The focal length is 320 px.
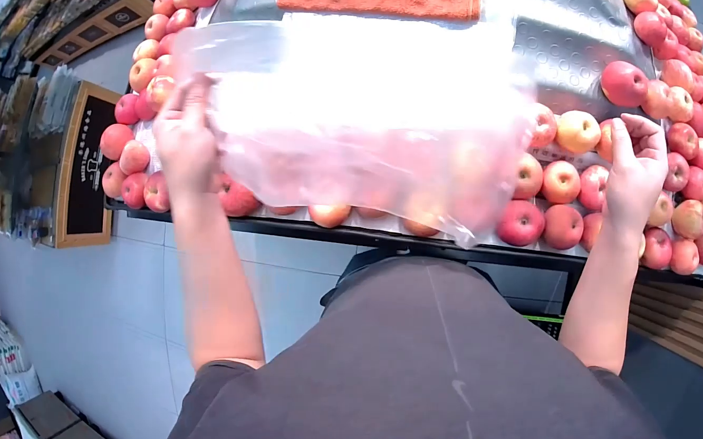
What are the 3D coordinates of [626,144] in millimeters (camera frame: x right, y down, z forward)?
(286, -90, 245)

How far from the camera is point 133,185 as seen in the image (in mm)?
599

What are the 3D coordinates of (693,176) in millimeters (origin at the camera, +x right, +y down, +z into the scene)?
(686, -115, 374)

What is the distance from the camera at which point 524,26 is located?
428 millimetres

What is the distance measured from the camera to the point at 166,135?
272mm

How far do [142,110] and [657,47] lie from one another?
1.184m

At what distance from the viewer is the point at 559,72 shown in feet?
1.456

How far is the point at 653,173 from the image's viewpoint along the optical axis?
0.224m

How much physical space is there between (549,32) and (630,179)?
340 mm

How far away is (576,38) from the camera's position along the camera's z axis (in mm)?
404

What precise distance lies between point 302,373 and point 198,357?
0.637ft

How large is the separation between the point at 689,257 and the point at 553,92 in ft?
1.431

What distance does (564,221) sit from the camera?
0.457 meters

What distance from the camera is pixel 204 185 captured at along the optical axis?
0.304 metres

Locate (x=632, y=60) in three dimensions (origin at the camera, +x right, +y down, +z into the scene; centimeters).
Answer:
(51.1, -32.9, 38.3)

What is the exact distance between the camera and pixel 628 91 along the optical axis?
36.5cm
